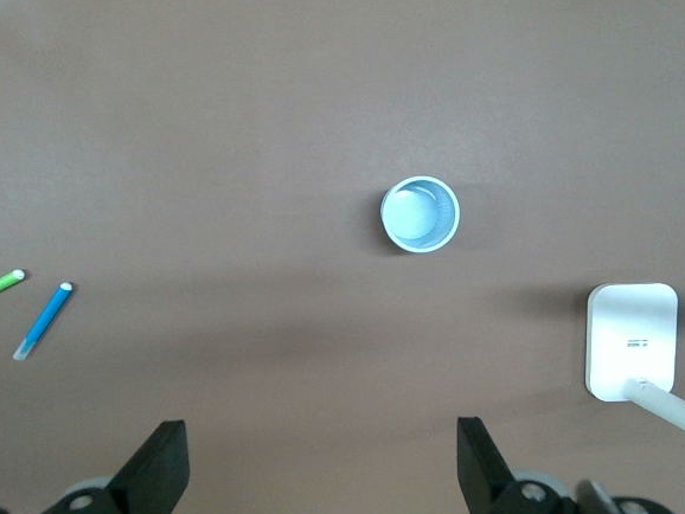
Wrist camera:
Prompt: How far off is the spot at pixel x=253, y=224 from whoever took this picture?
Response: 25.1 inches

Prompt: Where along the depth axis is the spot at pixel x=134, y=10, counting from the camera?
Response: 24.1 inches

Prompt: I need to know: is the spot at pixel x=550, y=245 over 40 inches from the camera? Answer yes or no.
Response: No

